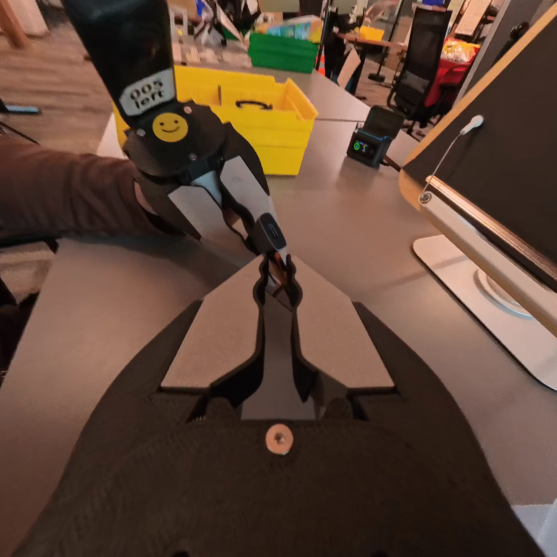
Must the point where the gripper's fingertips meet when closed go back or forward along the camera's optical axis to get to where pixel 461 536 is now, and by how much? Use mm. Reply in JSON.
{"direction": "back", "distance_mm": 115}

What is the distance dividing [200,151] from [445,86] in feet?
8.91

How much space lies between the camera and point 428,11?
1.76m

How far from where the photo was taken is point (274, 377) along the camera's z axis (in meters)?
0.21

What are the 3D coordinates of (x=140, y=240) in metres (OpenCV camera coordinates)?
(-0.171, -0.048, 0.289)

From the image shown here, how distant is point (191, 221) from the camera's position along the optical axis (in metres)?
0.17

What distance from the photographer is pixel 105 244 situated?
278 millimetres

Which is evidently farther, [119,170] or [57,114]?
[57,114]

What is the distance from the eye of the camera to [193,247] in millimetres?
293

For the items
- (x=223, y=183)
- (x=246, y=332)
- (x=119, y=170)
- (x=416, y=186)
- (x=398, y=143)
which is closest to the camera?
(x=246, y=332)

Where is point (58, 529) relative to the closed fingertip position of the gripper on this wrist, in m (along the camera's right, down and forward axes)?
(-0.038, 0.058, -0.112)

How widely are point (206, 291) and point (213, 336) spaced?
185 millimetres

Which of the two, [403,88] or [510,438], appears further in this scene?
[403,88]

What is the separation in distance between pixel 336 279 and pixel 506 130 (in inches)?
8.52

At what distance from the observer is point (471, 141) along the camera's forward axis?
0.24m

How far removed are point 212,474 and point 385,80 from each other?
22.304 ft

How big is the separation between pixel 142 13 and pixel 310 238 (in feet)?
0.84

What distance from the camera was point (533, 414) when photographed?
0.21 m

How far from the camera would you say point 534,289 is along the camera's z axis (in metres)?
0.18

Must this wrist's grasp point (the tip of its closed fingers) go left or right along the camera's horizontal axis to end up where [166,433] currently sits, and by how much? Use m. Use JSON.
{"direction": "left", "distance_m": 0.024}

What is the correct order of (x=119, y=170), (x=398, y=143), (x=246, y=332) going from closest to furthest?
(x=246, y=332), (x=119, y=170), (x=398, y=143)

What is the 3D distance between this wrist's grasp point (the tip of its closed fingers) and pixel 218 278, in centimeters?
13.4

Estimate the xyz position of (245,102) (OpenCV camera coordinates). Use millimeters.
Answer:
(-44, -236, 313)

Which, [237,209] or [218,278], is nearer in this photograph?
[237,209]

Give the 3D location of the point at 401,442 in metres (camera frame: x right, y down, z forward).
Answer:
(0.026, 0.035, 0.049)

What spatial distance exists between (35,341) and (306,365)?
0.836ft

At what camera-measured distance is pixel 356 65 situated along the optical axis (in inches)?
132.09
